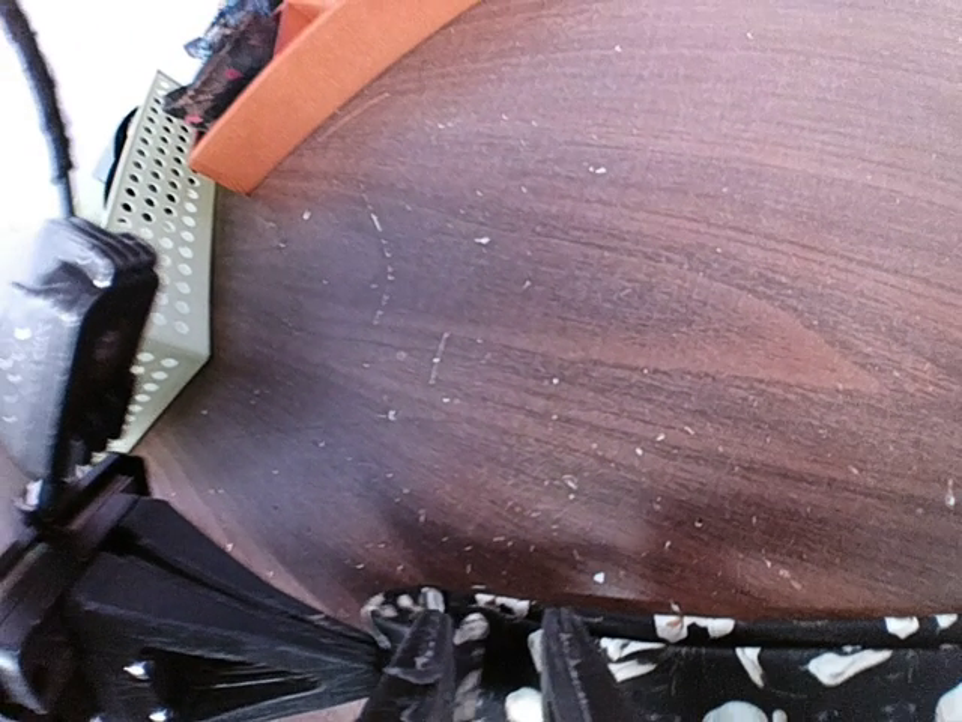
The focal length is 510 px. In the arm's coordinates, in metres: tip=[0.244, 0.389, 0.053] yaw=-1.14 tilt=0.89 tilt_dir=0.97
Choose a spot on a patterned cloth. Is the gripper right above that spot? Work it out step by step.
Patterned cloth: pixel (683, 668)
Going straight down, the gripper lands at: (582, 601)
Gap right in the picture ~ 0.030 m
Gap up in the picture ~ -0.016 m
Picture right, in the arm's axes = (cos(yaw), sin(yaw)) = (cos(-1.14), sin(-1.14)) = (0.418, -0.909)
Picture up, in the arm's axes = (-sin(yaw), cos(yaw)) = (0.909, 0.418)
Move = gap right * picture right + gap up * picture up = 0.030 * (0.418, -0.909) + (-0.016) * (0.909, 0.418) = (-0.002, -0.034) m
Target = tip + move = (0.244, 0.389) + (-0.002, -0.034) = (0.242, 0.355) m
Length of the move = sqrt((-0.002)**2 + (-0.034)**2) = 0.034 m
Lined up (within 0.02 m)? 0.034 >= 0.02, so no
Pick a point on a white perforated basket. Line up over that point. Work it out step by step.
White perforated basket: pixel (161, 203)
Going straight down, the gripper lands at: (582, 601)
Gap right in the picture ~ -0.246 m
Gap up in the picture ~ 0.210 m
Picture right, in the arm's axes = (cos(yaw), sin(yaw)) = (cos(-1.14), sin(-1.14)) = (0.418, -0.909)
Picture up, in the arm's axes = (-sin(yaw), cos(yaw)) = (0.909, 0.418)
Move = gap right * picture right + gap up * picture up = -0.246 * (0.418, -0.909) + 0.210 * (0.909, 0.418) = (0.088, 0.311) m
Target = tip + move = (0.244, 0.389) + (0.088, 0.311) = (0.332, 0.700) m
Length of the move = sqrt(0.088**2 + 0.311**2) = 0.323 m
Lined up before moving (within 0.02 m)? 0.323 >= 0.02, so no
